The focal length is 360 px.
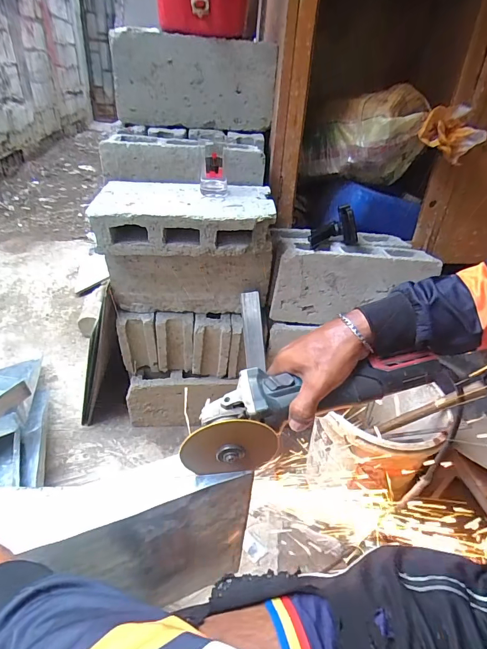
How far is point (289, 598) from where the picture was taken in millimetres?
346

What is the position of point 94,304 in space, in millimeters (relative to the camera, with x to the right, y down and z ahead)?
(-614, -84, 1495)

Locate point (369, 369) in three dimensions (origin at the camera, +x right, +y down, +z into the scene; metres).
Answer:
(0.137, 0.048, 0.392)

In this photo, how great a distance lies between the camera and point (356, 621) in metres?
0.320

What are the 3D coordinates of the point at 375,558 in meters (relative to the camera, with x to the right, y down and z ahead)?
(0.142, 0.251, 0.389)

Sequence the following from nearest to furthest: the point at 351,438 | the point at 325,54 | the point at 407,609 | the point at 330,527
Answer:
1. the point at 407,609
2. the point at 351,438
3. the point at 330,527
4. the point at 325,54

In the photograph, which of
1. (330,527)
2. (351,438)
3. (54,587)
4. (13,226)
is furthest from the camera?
(13,226)

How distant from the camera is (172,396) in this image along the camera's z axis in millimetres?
1053

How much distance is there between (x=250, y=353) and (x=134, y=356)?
1.093 ft

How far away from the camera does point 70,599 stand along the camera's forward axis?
0.231 meters

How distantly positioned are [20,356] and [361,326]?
1.383 metres

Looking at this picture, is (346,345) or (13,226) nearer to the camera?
(346,345)

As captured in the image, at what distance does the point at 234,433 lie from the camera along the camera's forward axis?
36.0 centimetres

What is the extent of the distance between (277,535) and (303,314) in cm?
54.4

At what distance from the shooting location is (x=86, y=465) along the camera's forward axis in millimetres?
1008

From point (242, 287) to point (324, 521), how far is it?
2.002 ft

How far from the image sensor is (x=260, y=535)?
87.8 cm

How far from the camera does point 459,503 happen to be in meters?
0.864

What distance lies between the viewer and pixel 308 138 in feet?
3.330

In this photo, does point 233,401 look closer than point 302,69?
Yes

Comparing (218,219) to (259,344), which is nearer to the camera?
(218,219)

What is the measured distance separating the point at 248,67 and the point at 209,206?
40.3 cm

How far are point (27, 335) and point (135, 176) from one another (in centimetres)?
91.6
